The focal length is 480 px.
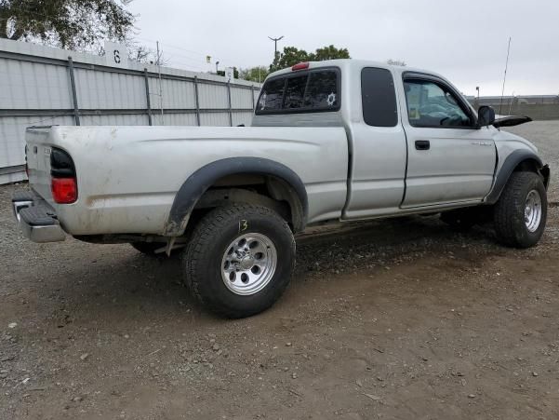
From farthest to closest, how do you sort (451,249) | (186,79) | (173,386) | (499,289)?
(186,79) → (451,249) → (499,289) → (173,386)

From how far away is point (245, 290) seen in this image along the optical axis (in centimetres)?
356

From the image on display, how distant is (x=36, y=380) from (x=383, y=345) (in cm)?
216

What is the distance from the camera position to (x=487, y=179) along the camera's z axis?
16.8ft

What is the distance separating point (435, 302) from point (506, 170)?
2.09m

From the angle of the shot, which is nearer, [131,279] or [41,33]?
[131,279]

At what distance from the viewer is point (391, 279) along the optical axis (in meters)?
4.46

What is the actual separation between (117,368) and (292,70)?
3206 mm

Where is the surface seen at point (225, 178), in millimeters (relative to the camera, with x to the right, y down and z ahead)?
(-400, -234, 3575)

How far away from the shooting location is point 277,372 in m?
2.90

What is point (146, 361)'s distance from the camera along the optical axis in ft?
9.96

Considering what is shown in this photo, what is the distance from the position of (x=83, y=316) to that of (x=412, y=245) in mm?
3628

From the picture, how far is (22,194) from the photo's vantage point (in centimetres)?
384

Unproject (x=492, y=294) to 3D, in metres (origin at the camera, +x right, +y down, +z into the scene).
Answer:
(1.81, 0.72, 4.11)

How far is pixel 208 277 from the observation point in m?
3.32

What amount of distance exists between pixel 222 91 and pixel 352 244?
1142cm

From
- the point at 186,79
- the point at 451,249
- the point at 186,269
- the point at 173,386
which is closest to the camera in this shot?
the point at 173,386

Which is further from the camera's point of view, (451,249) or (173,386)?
(451,249)

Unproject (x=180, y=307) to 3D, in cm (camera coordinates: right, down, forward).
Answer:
(-78, 78, 383)

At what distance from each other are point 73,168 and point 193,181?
0.75 m

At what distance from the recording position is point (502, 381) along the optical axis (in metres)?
2.81

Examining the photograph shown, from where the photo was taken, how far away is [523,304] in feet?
12.8

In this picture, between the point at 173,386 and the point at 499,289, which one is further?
the point at 499,289
